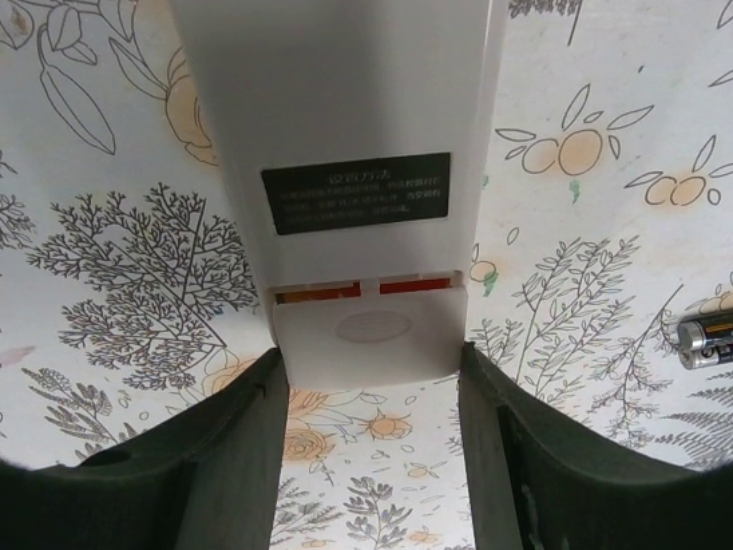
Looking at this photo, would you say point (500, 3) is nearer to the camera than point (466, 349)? Yes
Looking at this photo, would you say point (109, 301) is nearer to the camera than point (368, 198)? No
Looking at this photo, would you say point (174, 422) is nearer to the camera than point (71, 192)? Yes
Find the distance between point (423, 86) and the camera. About 9.3 centimeters.
